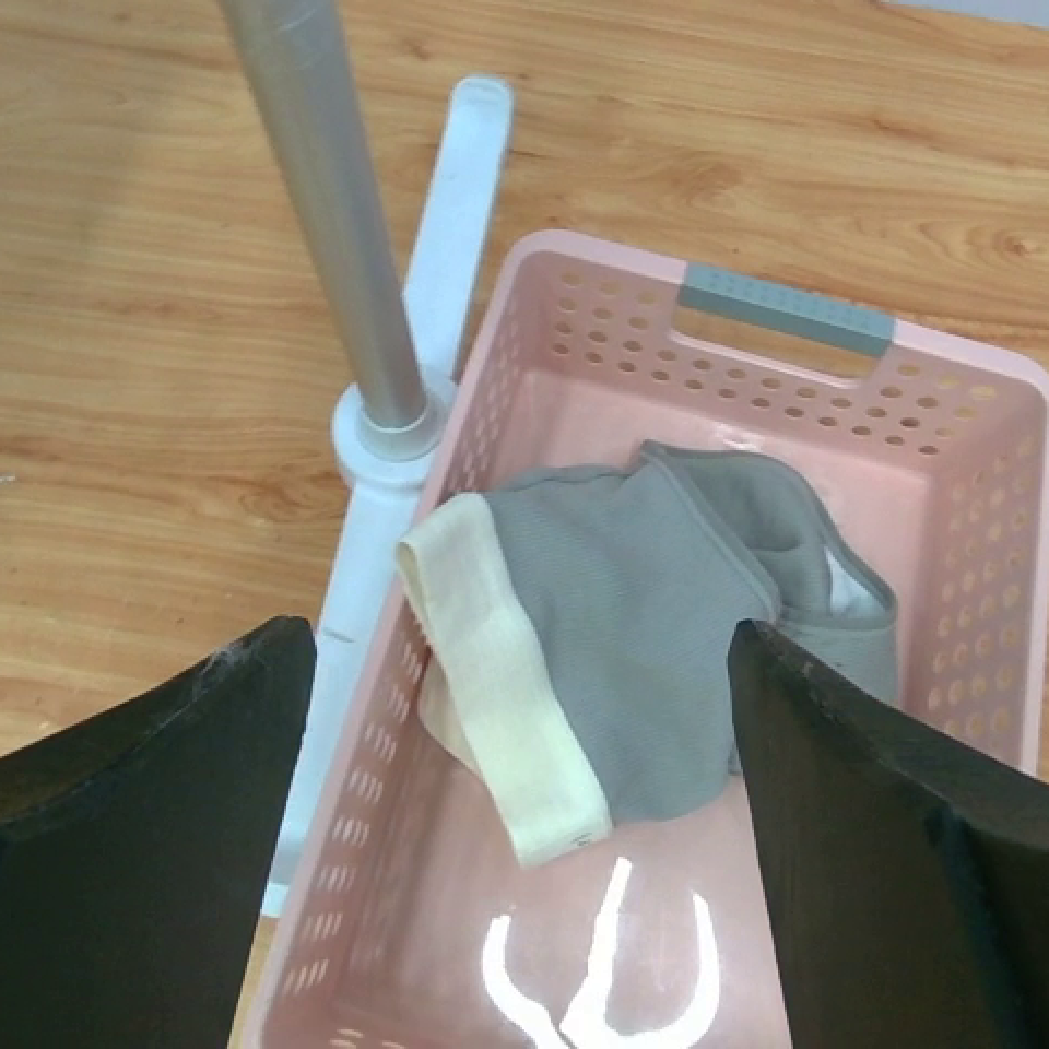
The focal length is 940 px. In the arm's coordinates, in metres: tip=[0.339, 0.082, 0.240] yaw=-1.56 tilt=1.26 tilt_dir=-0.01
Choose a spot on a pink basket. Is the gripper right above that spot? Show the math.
Pink basket: pixel (446, 949)
Spot straight below the gripper: (502, 784)
Gap right in the picture ~ -0.018 m
Gap up in the picture ~ -0.054 m
Picture right, in the arm's axes = (cos(yaw), sin(yaw)) = (cos(-1.56), sin(-1.56)) = (0.011, -1.000)
Picture up, in the arm's axes = (-sin(yaw), cos(yaw)) = (1.000, 0.011)
Move = gap right * picture right + gap up * picture up = -0.018 * (0.011, -1.000) + (-0.054) * (1.000, 0.011) = (-0.054, 0.017) m
Target = tip + move = (0.339, 0.082) + (-0.054, 0.017) = (0.285, 0.099) m
Distance to move = sqrt((-0.054)**2 + 0.017**2) = 0.057 m
Lined up (within 0.02 m)? 0.057 >= 0.02, so no
